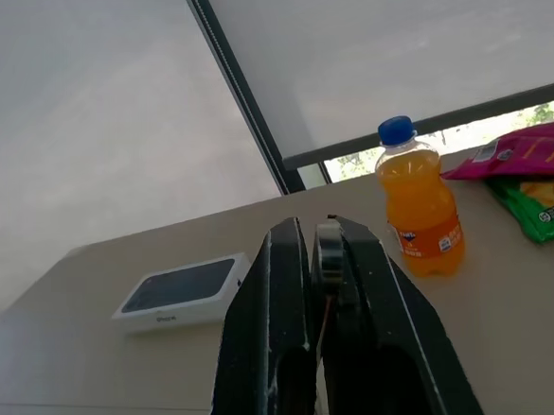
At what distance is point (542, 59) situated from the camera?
1.833ft

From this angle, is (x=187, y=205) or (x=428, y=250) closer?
(x=428, y=250)

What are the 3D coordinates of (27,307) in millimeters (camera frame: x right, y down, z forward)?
(-498, 201, 736)

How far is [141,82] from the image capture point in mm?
840

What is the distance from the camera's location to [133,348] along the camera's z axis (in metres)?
0.47

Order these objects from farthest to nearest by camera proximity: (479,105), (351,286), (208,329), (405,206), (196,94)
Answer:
(196,94) > (479,105) > (208,329) > (405,206) > (351,286)

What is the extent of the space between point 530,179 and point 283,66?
47.3cm

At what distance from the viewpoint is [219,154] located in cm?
88.8

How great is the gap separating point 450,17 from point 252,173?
1.653 feet

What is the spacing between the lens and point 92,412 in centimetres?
40.6

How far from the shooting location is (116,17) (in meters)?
0.77

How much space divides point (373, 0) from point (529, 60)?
10.16 inches

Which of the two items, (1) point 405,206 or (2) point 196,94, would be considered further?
(2) point 196,94

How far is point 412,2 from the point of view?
1.871 ft

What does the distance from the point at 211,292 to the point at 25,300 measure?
1.872 ft

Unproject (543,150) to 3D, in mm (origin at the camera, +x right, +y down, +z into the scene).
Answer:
(274, -59, 381)

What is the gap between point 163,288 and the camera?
50.1 cm

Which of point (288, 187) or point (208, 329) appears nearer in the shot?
point (208, 329)

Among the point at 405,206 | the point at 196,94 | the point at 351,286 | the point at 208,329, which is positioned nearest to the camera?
the point at 351,286

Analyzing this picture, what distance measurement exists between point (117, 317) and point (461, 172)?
0.47 m

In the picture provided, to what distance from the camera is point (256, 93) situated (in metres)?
0.76

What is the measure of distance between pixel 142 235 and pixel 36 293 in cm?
25.6

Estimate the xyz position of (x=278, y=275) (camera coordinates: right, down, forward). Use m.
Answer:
(0.000, 0.013, 0.069)
